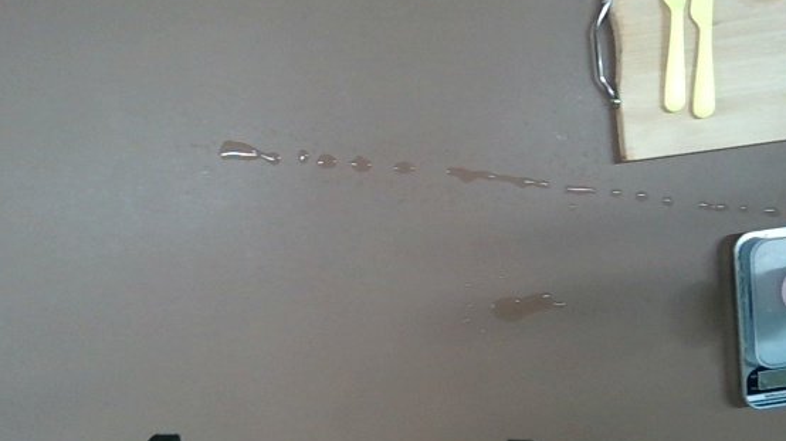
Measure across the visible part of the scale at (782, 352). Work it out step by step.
Real size ≈ 20.1 cm
Edge pixels: (780, 229), (780, 404)
Apparent size = 404 - 229 = 175 px
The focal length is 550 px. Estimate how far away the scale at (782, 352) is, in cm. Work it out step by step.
Distance = focal length * real size / apparent size = 550 * 20.1 / 175 = 63.2 cm
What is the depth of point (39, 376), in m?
0.603
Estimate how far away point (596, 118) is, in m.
0.593
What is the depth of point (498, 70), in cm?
58.4
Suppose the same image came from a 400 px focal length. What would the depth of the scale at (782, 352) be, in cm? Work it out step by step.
Distance = focal length * real size / apparent size = 400 * 20.1 / 175 = 45.9 cm
